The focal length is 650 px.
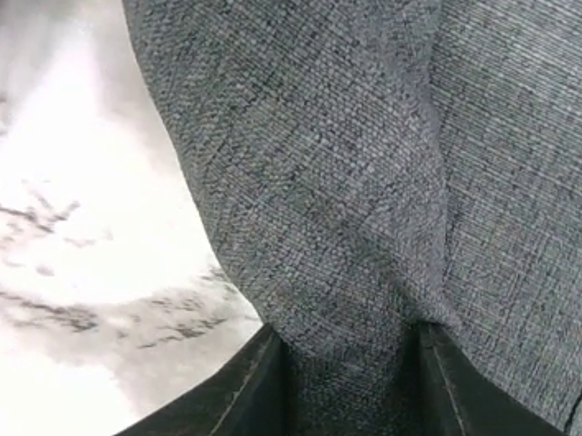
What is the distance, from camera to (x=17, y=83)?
17.2cm

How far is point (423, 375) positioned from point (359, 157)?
1.76 inches

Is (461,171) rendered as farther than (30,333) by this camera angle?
No

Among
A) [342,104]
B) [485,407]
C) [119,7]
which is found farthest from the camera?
[119,7]

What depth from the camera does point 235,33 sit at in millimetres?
127

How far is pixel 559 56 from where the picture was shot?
0.138m

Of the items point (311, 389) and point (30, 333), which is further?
point (30, 333)

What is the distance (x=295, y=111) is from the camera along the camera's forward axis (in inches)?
5.04

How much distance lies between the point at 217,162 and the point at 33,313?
8.0cm

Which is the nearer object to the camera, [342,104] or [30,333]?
[342,104]

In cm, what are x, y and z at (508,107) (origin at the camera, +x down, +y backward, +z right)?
(-2.5, -14.2, 4.9)

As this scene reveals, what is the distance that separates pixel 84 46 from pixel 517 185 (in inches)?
4.29

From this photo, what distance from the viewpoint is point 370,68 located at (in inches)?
5.06

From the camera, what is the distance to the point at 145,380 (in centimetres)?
17.5

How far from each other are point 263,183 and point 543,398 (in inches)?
3.24

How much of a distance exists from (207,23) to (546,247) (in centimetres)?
8.7

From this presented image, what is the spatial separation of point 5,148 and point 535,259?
13.5 centimetres

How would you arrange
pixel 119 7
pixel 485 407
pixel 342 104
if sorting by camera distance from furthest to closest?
pixel 119 7, pixel 342 104, pixel 485 407

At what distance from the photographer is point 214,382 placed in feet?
0.355

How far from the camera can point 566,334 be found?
0.142 metres

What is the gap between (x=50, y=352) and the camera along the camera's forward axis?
18.1 centimetres

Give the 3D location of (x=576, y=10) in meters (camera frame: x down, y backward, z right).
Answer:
(-0.045, -0.136, 0.062)

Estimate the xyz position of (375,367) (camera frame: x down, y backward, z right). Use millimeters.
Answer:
(32, -134, 18)
